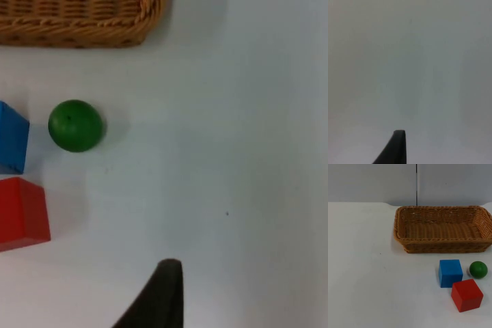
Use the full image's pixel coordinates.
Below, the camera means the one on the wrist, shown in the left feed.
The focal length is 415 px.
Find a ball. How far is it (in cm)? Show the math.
Pixel: (76, 126)
Edge pixels: (56, 106), (95, 145)
Apparent size = sqrt((95 - 56)**2 + (145 - 106)**2) = 55 px
Actual size ~ 4.5 cm
Distance = focal length * actual size / apparent size = 415 * 4.5 / 55 = 34.0 cm
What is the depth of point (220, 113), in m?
0.38
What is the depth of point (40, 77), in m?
0.40
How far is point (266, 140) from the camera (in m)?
0.37
